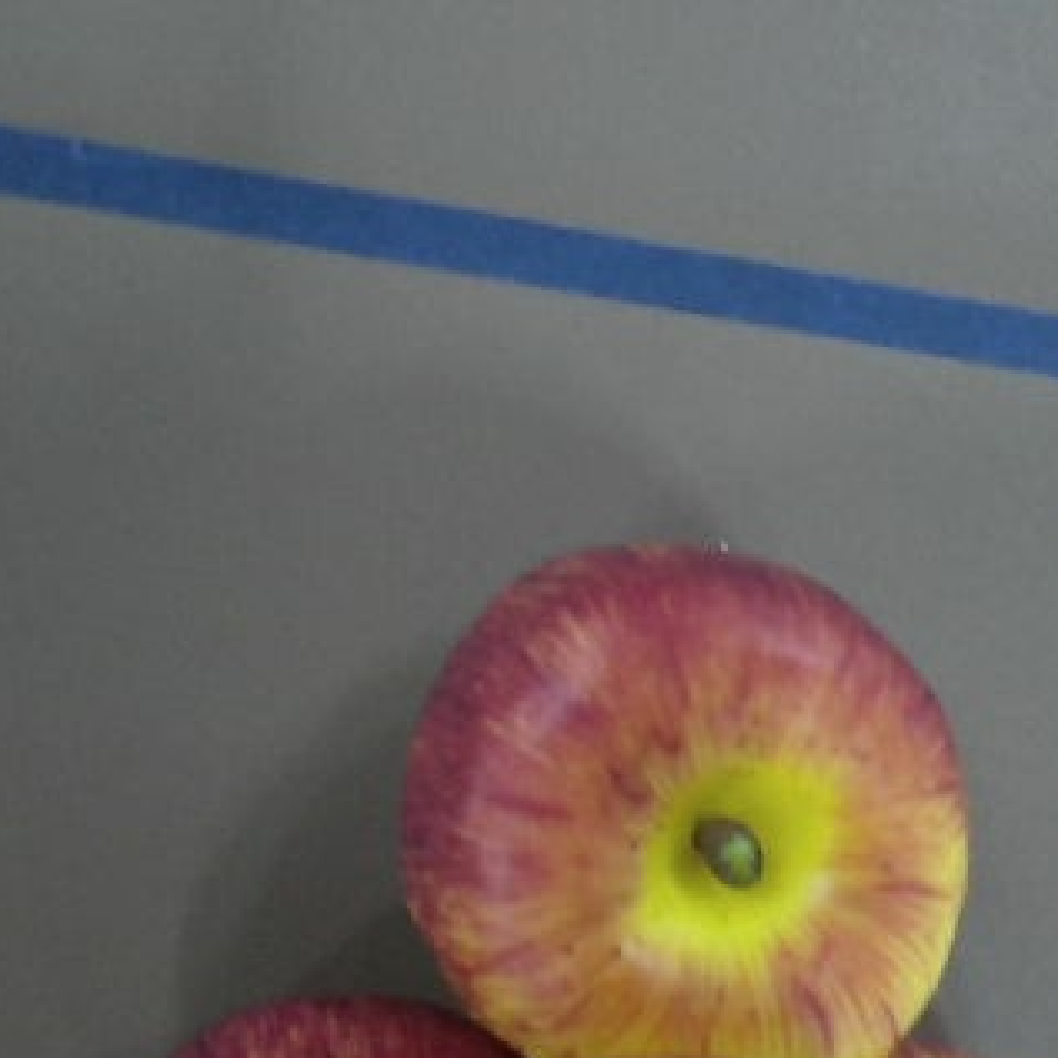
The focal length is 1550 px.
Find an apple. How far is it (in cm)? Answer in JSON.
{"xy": [689, 802], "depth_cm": 17.2}
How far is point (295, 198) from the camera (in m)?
0.225
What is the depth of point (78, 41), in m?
0.222
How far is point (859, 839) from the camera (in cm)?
17.4
